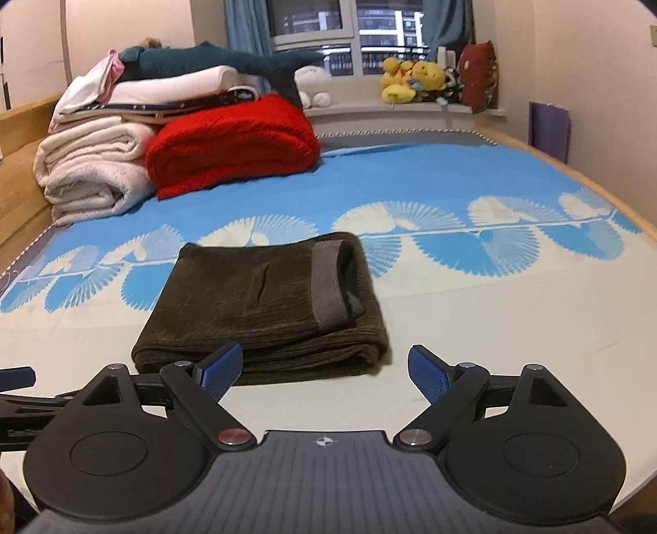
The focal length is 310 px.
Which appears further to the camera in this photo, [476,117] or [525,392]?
[476,117]

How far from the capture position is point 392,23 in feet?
5.308

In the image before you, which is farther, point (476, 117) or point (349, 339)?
point (476, 117)

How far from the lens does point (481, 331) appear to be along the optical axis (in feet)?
1.181

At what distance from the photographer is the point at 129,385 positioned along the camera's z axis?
7.0 centimetres

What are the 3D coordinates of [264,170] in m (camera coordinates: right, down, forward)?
(-0.202, -0.339, 0.930)

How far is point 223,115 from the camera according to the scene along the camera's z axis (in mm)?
815

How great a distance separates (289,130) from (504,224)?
657 millimetres

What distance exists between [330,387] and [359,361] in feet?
0.144

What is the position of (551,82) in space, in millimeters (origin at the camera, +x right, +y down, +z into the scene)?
(1109, -954, 972)

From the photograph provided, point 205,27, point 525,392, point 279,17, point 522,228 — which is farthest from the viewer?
point 279,17

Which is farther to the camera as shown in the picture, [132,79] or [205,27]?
[205,27]

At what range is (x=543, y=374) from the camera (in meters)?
0.074

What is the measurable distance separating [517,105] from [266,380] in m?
1.650

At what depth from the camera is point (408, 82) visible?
49.81 inches

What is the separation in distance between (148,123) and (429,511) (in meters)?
1.216

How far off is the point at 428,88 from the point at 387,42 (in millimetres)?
870

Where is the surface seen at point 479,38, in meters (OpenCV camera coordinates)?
(0.832, -1.298, 1.137)

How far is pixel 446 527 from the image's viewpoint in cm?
3.2

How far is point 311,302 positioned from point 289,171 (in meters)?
0.700

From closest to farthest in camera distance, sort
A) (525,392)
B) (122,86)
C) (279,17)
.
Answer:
1. (525,392)
2. (122,86)
3. (279,17)

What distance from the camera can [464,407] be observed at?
6.6cm

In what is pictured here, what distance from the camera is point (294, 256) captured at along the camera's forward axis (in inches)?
16.97
